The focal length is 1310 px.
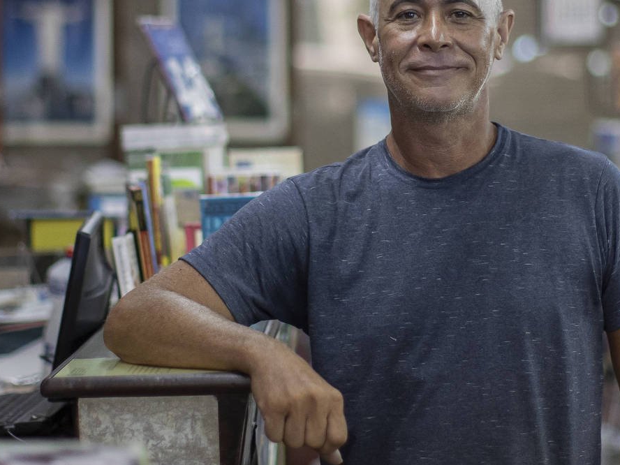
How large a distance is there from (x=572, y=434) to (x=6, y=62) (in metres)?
6.53

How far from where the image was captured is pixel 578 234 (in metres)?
1.84

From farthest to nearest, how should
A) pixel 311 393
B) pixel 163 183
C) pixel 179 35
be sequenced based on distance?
1. pixel 179 35
2. pixel 163 183
3. pixel 311 393

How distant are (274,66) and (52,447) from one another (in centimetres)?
675

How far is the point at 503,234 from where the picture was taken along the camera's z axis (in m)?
1.85

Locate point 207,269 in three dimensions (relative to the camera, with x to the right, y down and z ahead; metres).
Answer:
(-0.15, 0.05, 1.94)

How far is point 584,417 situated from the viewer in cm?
184

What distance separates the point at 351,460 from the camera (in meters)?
1.89

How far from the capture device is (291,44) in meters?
7.83

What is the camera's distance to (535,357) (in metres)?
1.81

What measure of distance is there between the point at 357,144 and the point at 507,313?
6.01 metres

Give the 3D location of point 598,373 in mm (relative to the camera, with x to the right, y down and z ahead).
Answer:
(417, 203, 1891)

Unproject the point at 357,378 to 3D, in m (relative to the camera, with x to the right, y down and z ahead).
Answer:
(0.07, 0.21, 1.86)

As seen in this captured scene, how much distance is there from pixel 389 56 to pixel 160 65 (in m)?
1.53

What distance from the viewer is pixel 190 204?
286 centimetres

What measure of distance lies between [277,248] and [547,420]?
0.46 meters

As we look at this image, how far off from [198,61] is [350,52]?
36.3 inches

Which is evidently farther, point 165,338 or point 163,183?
point 163,183

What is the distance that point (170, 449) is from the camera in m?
1.89

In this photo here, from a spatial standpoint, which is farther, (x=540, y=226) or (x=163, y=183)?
(x=163, y=183)

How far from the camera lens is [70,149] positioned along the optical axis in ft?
26.0

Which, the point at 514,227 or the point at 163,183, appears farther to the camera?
the point at 163,183

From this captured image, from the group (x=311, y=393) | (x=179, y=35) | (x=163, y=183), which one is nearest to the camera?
(x=311, y=393)
